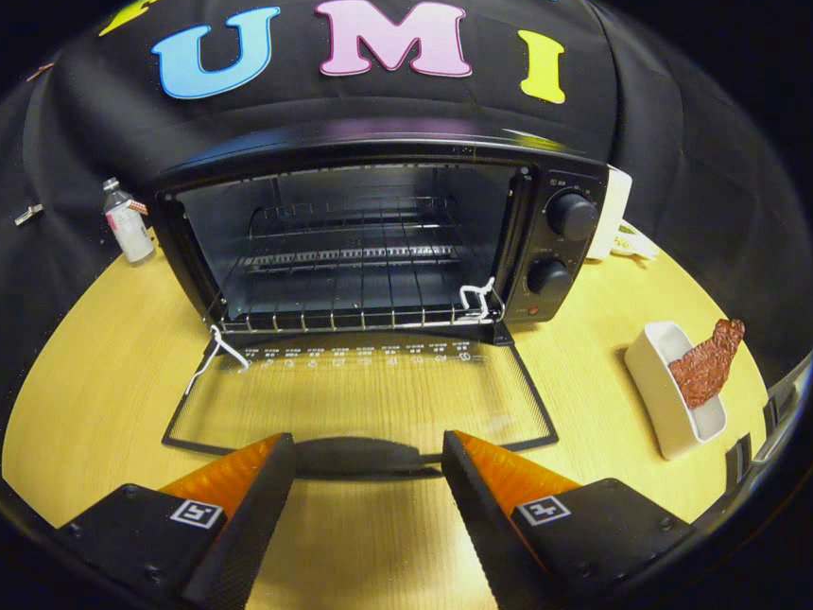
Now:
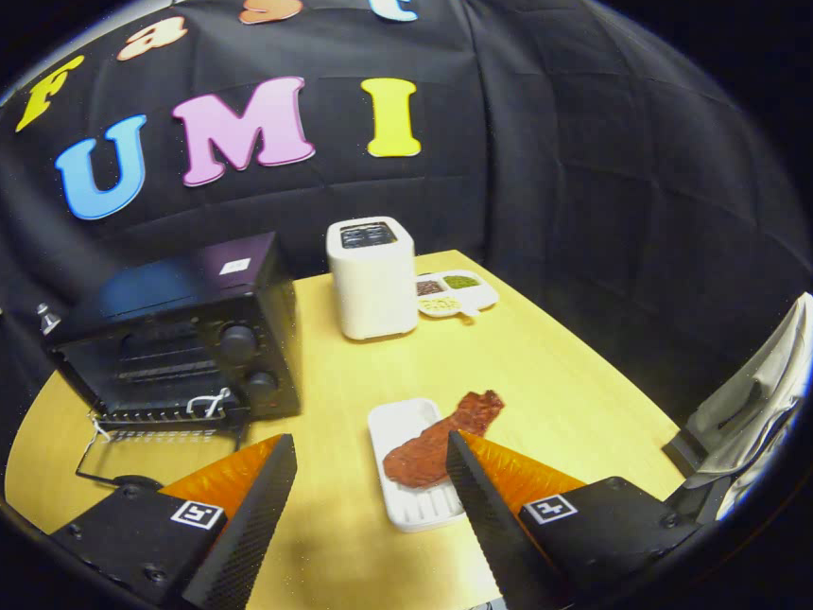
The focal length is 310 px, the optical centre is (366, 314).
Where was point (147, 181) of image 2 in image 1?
[272, 64]
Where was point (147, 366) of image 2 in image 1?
[305, 251]
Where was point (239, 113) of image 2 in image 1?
[396, 21]
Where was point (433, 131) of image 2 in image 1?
[575, 91]
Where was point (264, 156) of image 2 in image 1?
[418, 63]
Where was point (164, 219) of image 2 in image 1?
[285, 104]
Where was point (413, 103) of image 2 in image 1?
[562, 61]
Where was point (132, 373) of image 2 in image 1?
[275, 259]
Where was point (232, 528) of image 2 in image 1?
on the gripper
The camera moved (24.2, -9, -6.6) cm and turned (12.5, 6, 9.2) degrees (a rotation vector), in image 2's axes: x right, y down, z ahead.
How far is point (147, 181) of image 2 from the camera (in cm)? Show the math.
Match in image 1: (272, 64)
Lens distortion: too large to triangulate
Depth ~ 61.7 cm
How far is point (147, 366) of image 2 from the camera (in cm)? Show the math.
Match in image 1: (305, 251)
Lens distortion: too large to triangulate
Depth ~ 40.5 cm
